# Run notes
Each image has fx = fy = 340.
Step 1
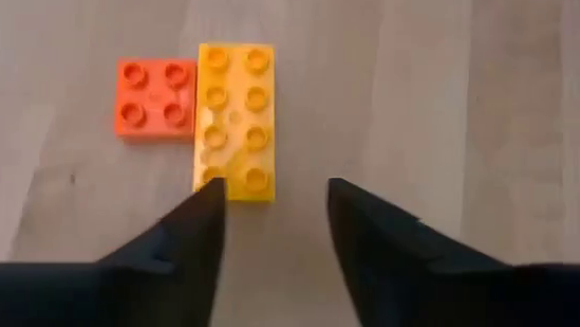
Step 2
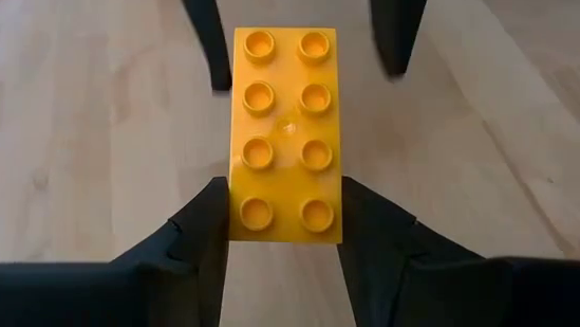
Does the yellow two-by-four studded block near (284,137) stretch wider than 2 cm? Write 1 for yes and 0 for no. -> 1
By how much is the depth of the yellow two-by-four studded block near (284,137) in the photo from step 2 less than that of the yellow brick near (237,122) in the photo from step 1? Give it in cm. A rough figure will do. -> 4 cm
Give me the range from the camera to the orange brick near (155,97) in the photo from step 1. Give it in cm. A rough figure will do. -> 13 cm
